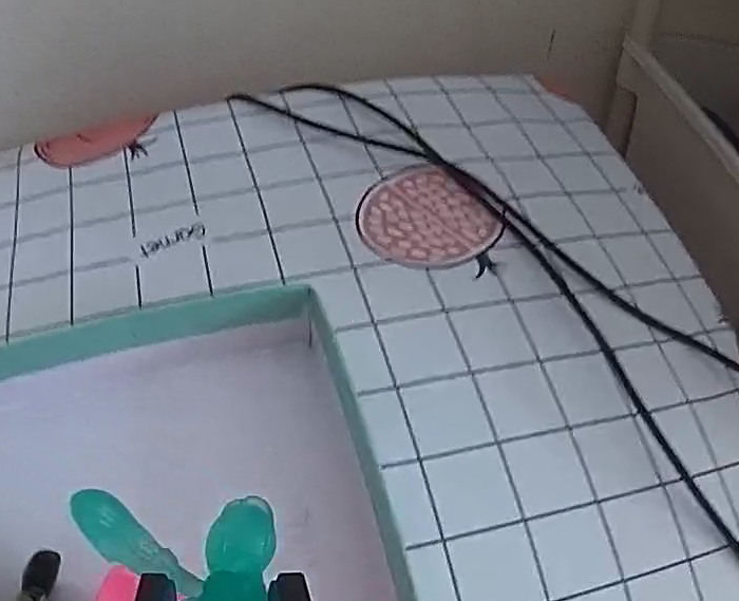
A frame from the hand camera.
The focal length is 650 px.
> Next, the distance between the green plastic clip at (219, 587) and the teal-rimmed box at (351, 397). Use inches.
They're about 3.5 in apart.
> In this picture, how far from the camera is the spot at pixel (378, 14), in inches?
The camera is 15.1 in from the spot at pixel (378, 14).
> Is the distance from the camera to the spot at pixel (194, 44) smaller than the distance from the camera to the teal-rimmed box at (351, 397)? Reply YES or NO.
NO
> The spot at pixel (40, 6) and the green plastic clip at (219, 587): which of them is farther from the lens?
The spot at pixel (40, 6) is the more distant one.
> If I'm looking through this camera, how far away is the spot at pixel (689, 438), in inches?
9.0 in.
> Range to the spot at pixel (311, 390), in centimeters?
Somewhere near 22.5 cm.
